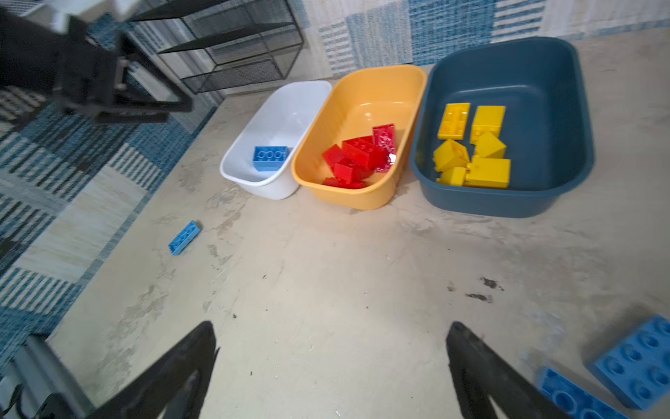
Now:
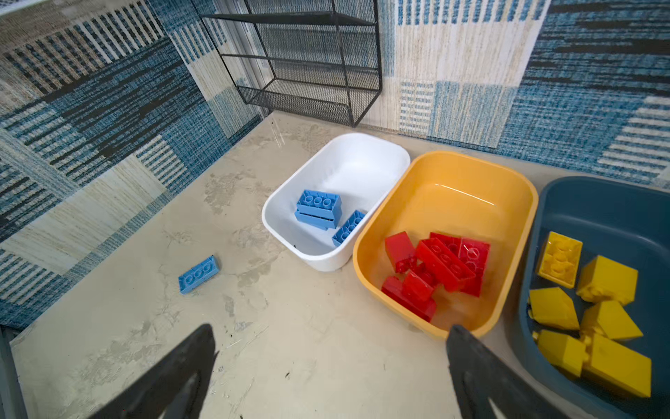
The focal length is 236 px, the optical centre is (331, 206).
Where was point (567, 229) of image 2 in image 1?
[463, 99]
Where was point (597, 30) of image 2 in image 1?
out of view
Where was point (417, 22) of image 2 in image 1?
out of view
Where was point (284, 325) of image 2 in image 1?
[257, 247]
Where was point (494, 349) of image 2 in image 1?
[415, 203]
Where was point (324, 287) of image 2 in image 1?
[284, 210]
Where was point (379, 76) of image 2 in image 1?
[298, 31]
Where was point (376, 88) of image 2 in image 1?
[299, 42]
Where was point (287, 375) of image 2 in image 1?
[264, 276]
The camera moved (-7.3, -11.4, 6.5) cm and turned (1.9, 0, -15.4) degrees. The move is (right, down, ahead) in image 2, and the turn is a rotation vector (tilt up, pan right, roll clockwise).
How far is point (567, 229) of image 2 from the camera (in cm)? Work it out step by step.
Match in image 1: (463, 99)
Lens distortion: small
With the camera's turn undone = (463, 99) rotated by (-1.9, 0, 15.4) degrees = (484, 146)
Disparity in x = 484 - 567 = -83 px
Pixels from centre = 484 - 331 = 153 px
Depth = (focal length · move right - pixels from centre · move ahead) / disparity = (236 · (-7.3) - 153 · 6.5) / (-83) = (-1722.8 - 994.5) / (-83) = -2717.3 / (-83) = 32.7 cm
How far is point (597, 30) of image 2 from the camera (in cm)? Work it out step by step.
Match in image 1: out of view, so can't triangulate
Estimated depth ≈ 29.7 cm
